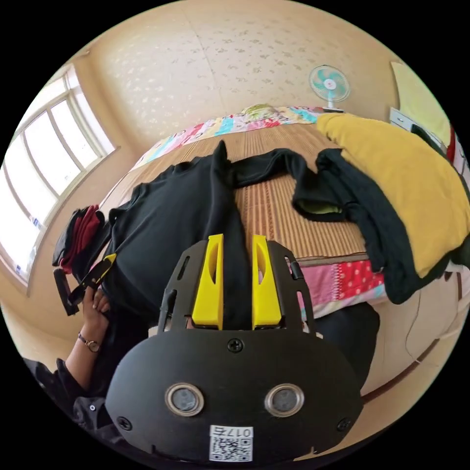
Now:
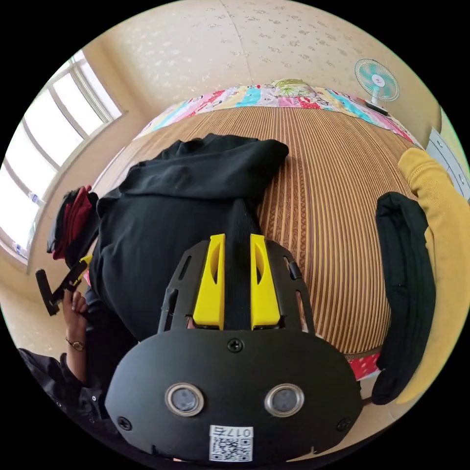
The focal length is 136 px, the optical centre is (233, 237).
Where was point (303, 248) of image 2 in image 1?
[263, 204]
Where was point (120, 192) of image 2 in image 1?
[128, 204]
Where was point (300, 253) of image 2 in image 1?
[262, 207]
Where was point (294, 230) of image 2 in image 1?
[256, 197]
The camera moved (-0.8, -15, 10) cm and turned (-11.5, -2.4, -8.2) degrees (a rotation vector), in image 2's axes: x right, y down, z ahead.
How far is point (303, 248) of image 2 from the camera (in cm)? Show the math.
In image 1: (263, 204)
Lens distortion: too large to triangulate
Depth ≈ 20.2 cm
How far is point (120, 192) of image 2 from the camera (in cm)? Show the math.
In image 1: (128, 204)
Lens distortion: too large to triangulate
Depth ≈ 35.5 cm
